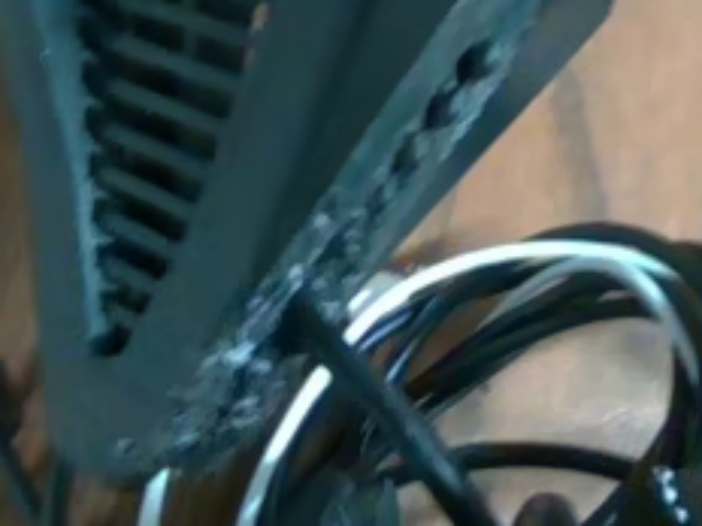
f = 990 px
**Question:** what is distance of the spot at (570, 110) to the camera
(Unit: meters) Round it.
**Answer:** 0.26 m.

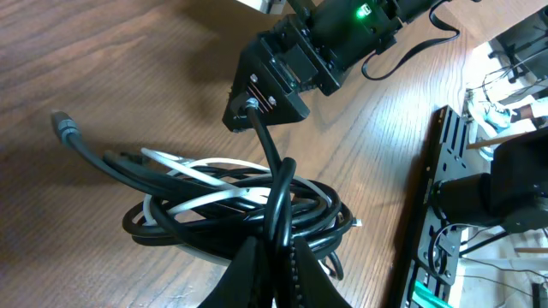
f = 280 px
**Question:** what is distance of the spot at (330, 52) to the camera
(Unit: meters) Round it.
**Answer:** 0.21 m.

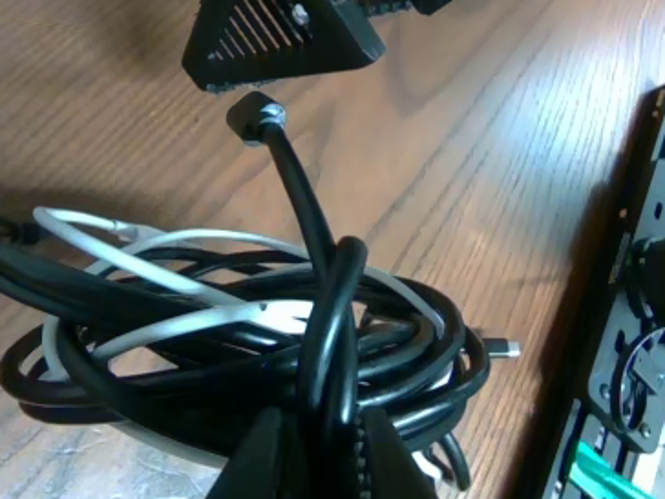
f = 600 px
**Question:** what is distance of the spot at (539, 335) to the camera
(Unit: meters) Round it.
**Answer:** 0.37 m.

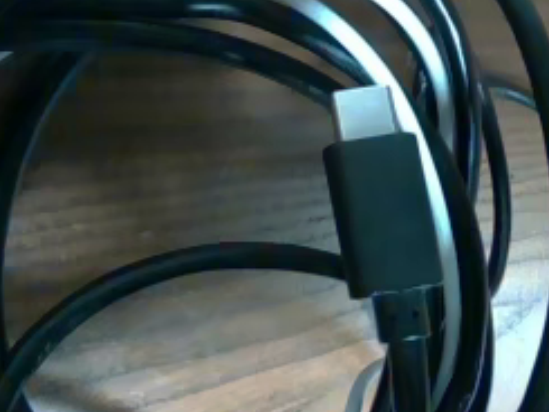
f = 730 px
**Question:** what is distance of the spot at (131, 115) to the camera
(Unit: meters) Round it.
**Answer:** 0.14 m.

